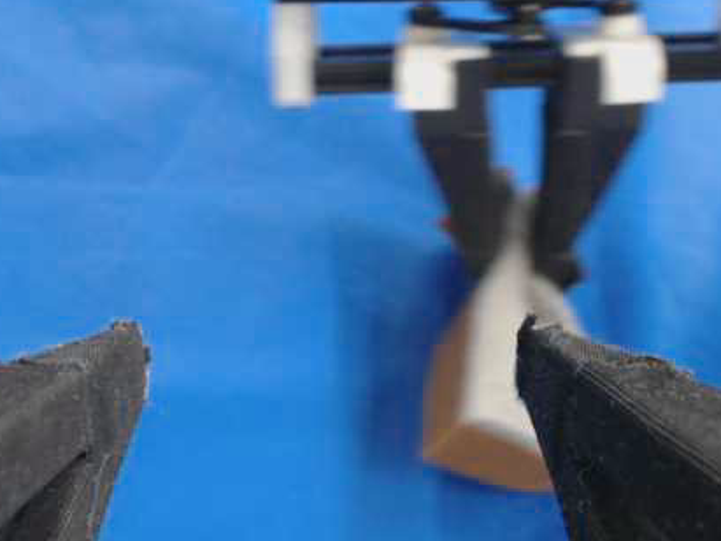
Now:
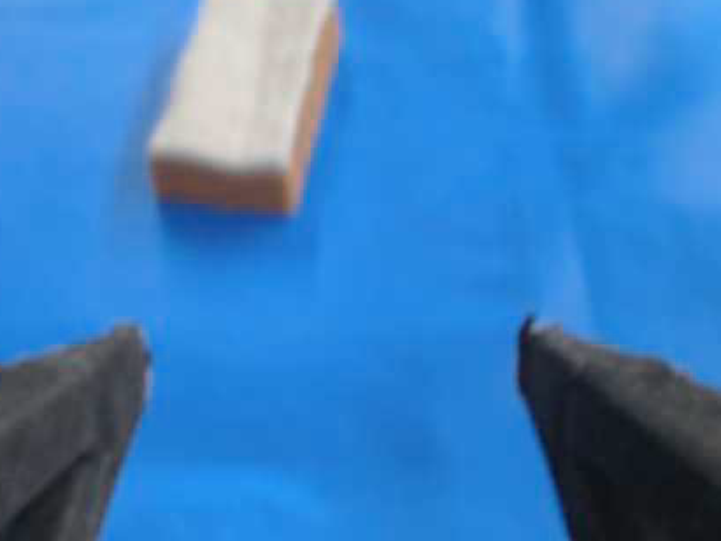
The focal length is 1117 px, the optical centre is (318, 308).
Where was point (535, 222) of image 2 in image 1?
hidden
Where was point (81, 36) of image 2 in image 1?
[25, 199]
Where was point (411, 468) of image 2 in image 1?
out of view
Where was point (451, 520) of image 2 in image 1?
out of view
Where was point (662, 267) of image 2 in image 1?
out of view
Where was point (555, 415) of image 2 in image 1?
on the gripper
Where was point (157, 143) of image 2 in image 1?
hidden
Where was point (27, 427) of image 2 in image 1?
on the gripper
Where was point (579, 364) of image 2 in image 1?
on the gripper
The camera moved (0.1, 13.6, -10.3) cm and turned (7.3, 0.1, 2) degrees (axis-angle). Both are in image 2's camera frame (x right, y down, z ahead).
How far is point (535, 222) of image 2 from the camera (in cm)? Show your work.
Same point in image 1: hidden, so can't triangulate
Estimated depth ≈ 42.9 cm
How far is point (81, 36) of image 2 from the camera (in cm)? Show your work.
Same point in image 1: (25, 199)
Lens distortion: small
Without the rotation = (25, 199) rotated by (-7.3, -0.1, -2) degrees = (23, 352)
Parallax in y = 352 - 36 = 316 px
Pixels from centre = 352 - 308 = 44 px
Depth = (focal length · move down - pixels from centre · move ahead) / parallax = (1117 · 13.6 - 44 · (-10.3)) / 316 = (15191.2 - (-453.2)) / 316 = 15644.4 / 316 = 49.5 cm
